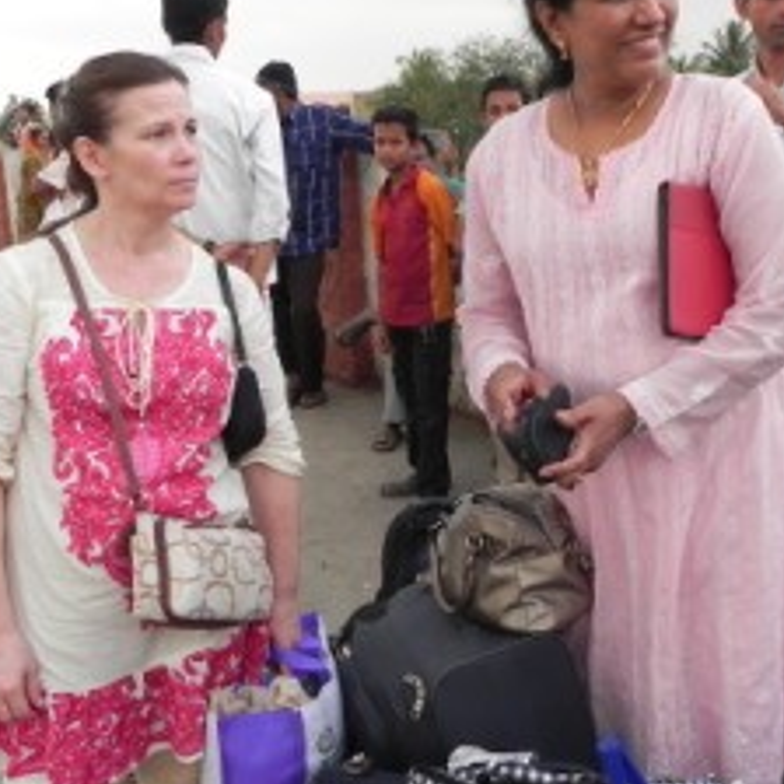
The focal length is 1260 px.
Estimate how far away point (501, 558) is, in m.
2.223
